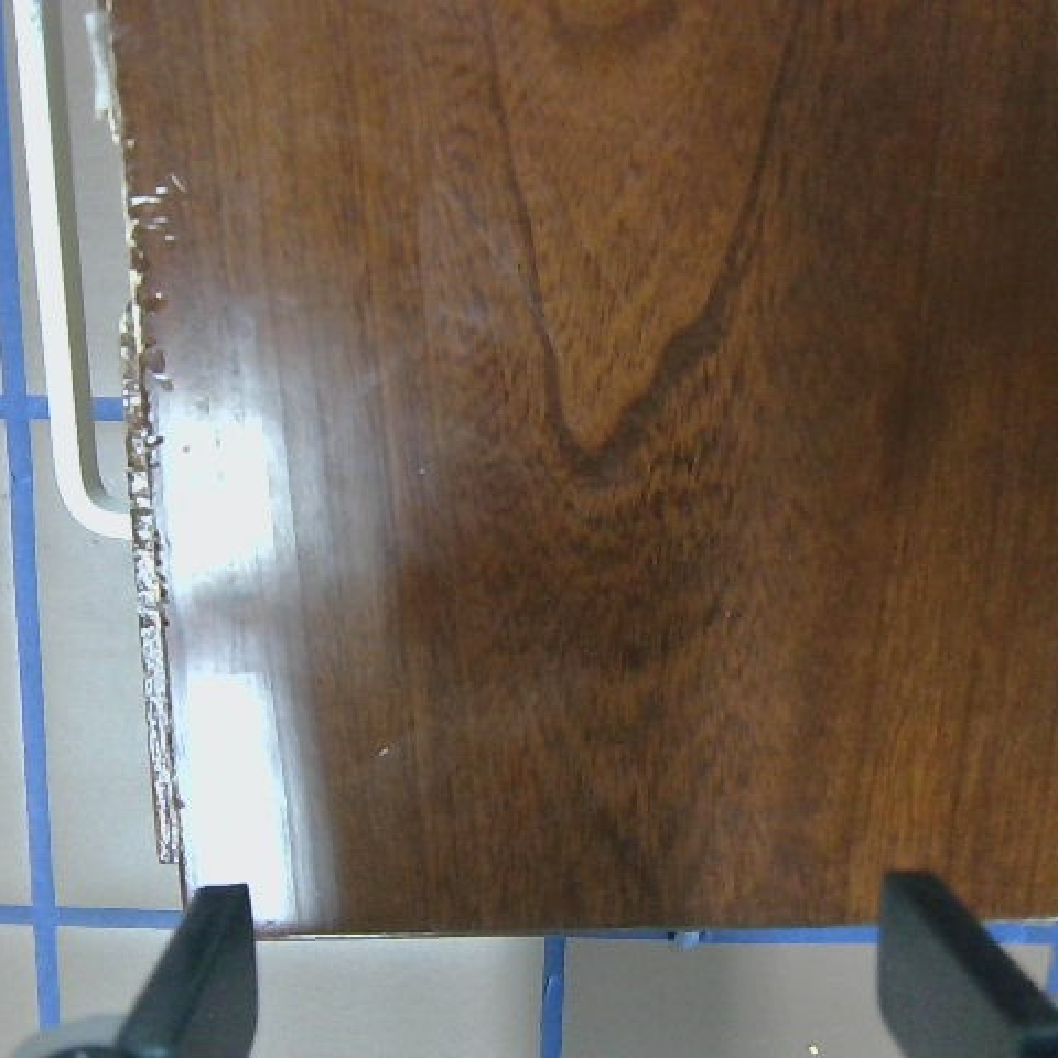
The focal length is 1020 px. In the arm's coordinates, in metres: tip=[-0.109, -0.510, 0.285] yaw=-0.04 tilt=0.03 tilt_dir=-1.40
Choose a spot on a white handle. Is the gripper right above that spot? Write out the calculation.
White handle: at (89, 501)
Spot straight below the gripper: (533, 729)
Offset right in the picture: about -0.120 m
Offset up in the picture: about 0.050 m
Picture right, in the arm's axes = (cos(yaw), sin(yaw)) = (cos(-0.04), sin(-0.04)) = (0.999, -0.040)
Picture up, in the arm's axes = (-sin(yaw), cos(yaw)) = (0.040, 0.999)
Move = offset right * picture right + offset up * picture up = -0.120 * (0.999, -0.040) + 0.050 * (0.040, 0.999) = (-0.118, 0.055) m
Target = tip + move = (-0.109, -0.510) + (-0.118, 0.055) = (-0.227, -0.455) m
Length of the move = sqrt((-0.118)^2 + 0.055^2) = 0.130 m
Lined up (within 0.02 m)? 0.130 >= 0.02, so no
